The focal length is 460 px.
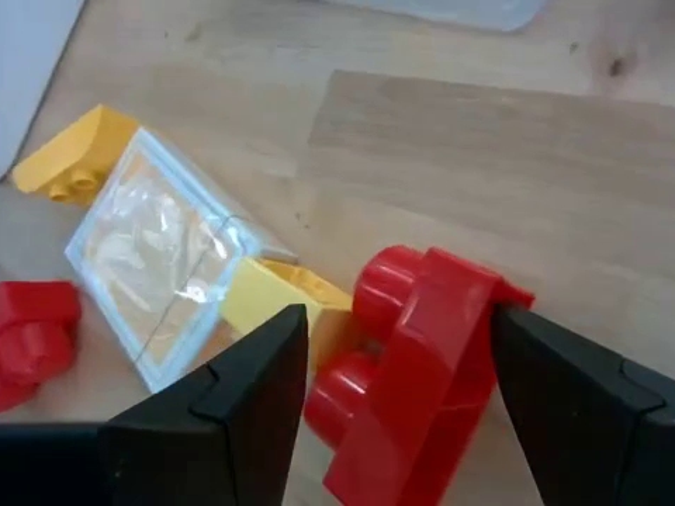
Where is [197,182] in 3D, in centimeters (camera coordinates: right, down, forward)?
(-5.1, -2.6, 17.2)

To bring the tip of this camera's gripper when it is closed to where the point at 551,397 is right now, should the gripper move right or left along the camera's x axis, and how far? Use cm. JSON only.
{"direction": "right", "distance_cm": 2.0}

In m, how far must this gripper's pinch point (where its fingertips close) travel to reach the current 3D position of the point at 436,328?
0.009

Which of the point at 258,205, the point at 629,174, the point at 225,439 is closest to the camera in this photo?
the point at 225,439

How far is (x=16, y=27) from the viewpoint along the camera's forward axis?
251 mm

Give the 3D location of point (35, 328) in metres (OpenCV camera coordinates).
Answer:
(-0.128, 0.032, 0.202)

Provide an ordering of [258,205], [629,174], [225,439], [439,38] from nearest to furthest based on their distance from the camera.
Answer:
[225,439]
[629,174]
[439,38]
[258,205]

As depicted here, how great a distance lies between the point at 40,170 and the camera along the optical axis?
20.1cm

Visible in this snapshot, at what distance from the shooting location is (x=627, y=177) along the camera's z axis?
0.112m

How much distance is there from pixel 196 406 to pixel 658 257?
0.107 m

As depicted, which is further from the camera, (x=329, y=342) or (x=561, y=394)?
(x=329, y=342)

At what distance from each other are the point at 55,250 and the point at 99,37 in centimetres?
12.1

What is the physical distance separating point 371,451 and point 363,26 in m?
0.140

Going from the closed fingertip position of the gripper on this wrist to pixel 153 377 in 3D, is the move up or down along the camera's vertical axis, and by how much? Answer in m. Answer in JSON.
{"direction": "down", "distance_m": 0.024}

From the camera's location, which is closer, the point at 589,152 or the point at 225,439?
the point at 225,439

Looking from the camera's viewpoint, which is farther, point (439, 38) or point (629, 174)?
point (439, 38)

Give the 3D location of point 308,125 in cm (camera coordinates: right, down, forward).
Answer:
(-1.0, -4.7, 17.0)

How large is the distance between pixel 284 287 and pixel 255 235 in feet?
0.110

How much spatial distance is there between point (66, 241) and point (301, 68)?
5.98 inches

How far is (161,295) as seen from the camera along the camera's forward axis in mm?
167

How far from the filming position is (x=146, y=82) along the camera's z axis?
0.751 feet

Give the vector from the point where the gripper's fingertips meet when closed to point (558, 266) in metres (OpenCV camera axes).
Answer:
(0.041, -0.015, 0.009)

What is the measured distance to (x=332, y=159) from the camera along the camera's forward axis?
161 mm

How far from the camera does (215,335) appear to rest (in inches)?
6.10

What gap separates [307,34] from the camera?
17.7 cm

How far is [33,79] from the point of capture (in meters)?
0.266

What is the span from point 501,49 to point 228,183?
0.365ft
